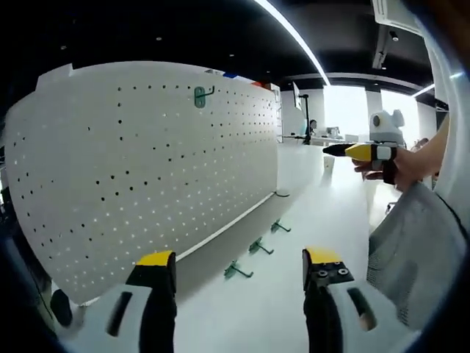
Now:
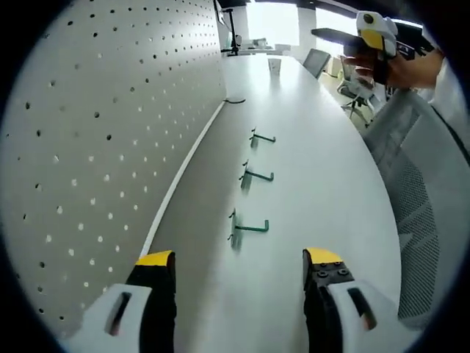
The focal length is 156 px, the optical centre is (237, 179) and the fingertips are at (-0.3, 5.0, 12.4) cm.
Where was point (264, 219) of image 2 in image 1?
[251, 271]
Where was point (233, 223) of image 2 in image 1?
[231, 265]
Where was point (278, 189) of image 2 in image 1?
[272, 260]
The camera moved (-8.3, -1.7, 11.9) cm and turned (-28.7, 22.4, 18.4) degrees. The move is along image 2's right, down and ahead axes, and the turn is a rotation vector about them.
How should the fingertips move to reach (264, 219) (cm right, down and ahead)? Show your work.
In image 1: (251, 271)
Lens distortion: too large to triangulate
Estimated depth ≈ 17.8 cm
Right of the camera ≈ 3.2 cm
Down from the camera ≈ 4.7 cm
Offset = (right, down, depth) - fingertips = (3.2, 4.7, 17.8) - (-0.3, 5.0, 12.4) = (3.5, -0.3, 5.4) cm
Between the fingers? no
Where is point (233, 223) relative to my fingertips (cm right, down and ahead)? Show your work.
In image 1: (231, 265)
Lens distortion: too large to triangulate
Estimated depth ≈ 16.4 cm
Right of the camera ≈ -0.4 cm
Down from the camera ≈ 4.8 cm
Offset = (right, down, depth) - fingertips = (-0.4, 4.8, 16.4) - (-0.3, 5.0, 12.4) = (-0.1, -0.2, 4.0) cm
Between the fingers? no
